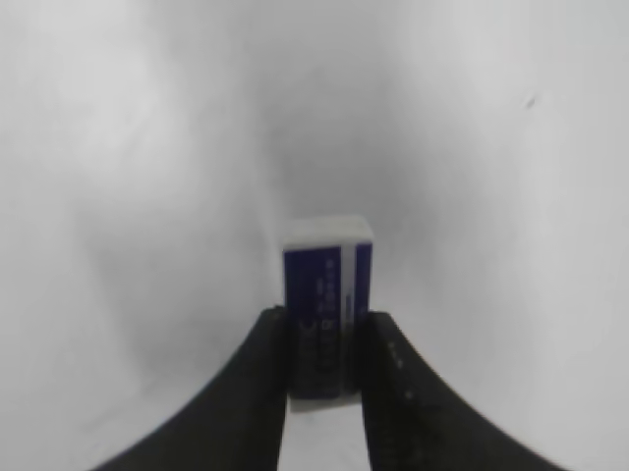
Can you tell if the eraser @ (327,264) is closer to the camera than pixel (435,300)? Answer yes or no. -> Yes.
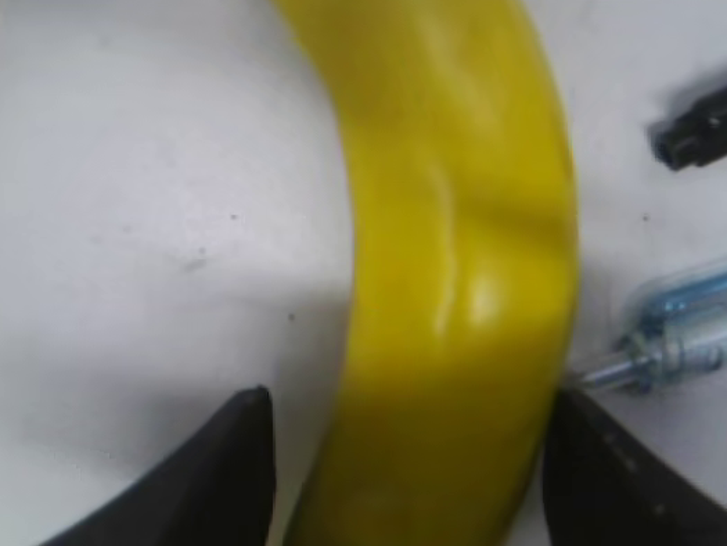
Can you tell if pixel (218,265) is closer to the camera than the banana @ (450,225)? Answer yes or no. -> No.
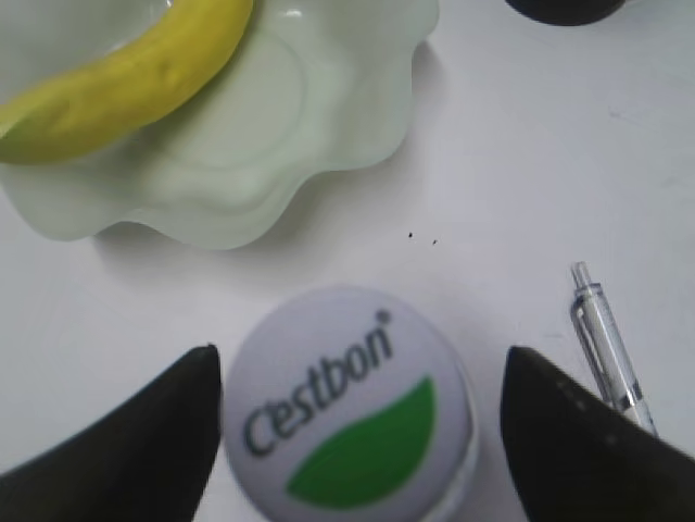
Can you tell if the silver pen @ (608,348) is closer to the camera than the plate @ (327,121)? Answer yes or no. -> Yes.
